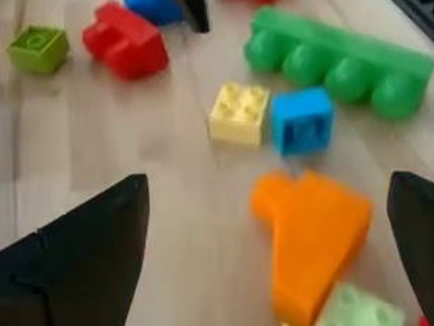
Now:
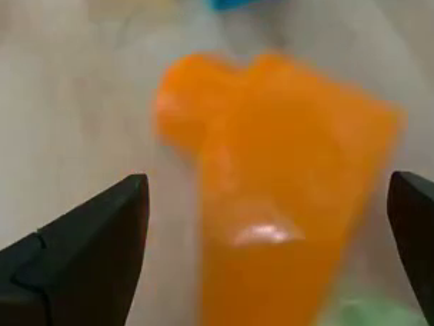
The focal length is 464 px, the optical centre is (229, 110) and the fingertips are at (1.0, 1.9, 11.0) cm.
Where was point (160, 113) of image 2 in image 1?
[252, 200]
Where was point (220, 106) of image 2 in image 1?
[283, 199]
